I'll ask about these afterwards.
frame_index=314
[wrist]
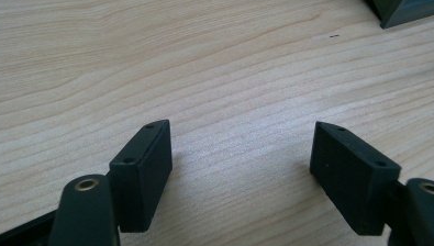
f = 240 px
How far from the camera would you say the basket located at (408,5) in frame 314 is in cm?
about 14.5 centimeters

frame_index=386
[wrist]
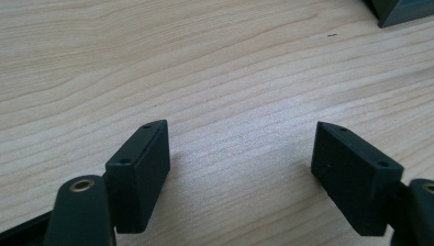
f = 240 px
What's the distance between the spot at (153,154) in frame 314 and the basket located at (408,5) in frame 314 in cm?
about 17.4 centimeters

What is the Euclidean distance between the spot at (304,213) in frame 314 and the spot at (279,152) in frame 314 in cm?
about 2.9 centimeters

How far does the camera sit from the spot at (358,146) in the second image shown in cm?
about 7.3 centimeters

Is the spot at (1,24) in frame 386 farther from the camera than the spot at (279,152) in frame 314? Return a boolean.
true

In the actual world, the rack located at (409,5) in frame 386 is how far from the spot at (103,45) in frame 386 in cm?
about 19.0 centimeters

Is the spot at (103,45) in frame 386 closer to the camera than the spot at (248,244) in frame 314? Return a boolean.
false

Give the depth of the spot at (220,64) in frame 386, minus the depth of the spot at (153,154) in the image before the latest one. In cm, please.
6.5 centimeters

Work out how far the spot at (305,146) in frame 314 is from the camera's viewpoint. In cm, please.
about 11.4 centimeters

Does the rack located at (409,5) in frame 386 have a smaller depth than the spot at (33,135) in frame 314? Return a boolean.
false

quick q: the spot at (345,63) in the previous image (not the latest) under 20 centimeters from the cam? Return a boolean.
true

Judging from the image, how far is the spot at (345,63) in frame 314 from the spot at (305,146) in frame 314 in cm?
about 6.3 centimeters

